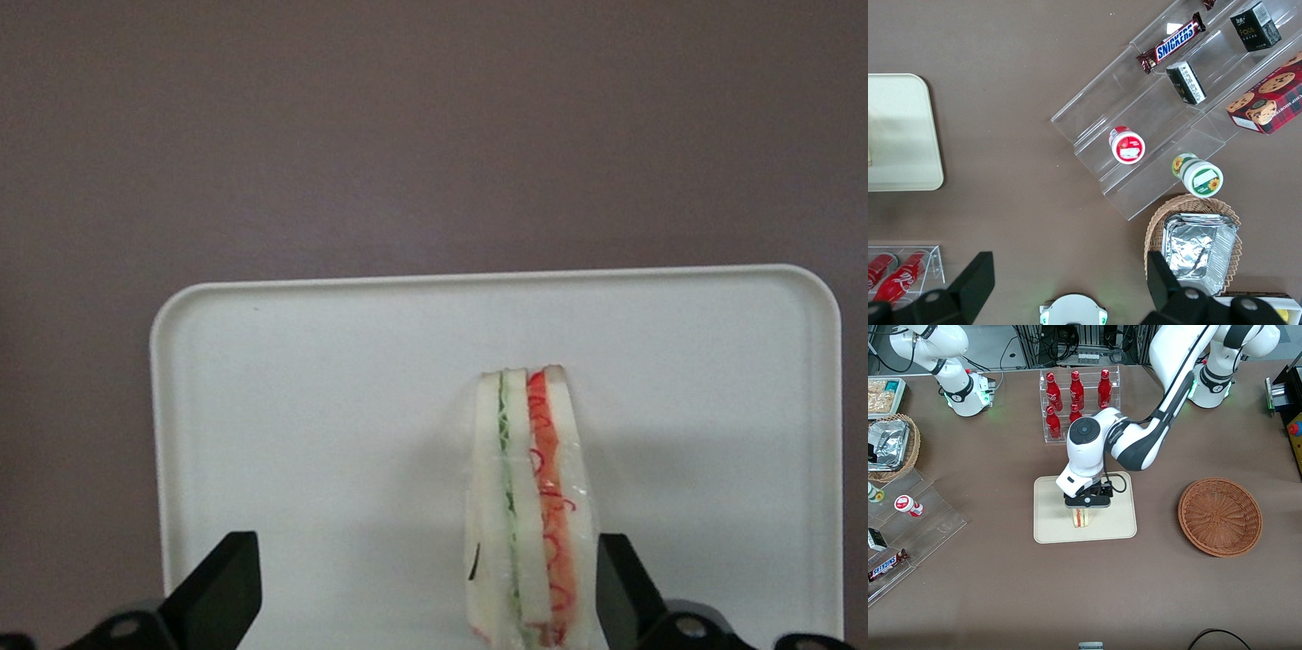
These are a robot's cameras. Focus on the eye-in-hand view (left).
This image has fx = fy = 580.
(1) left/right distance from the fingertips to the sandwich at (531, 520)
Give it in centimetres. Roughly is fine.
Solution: right: 4 centimetres
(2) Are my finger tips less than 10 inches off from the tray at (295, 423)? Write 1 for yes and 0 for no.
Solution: 1
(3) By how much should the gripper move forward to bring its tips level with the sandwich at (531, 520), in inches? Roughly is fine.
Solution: 4 inches
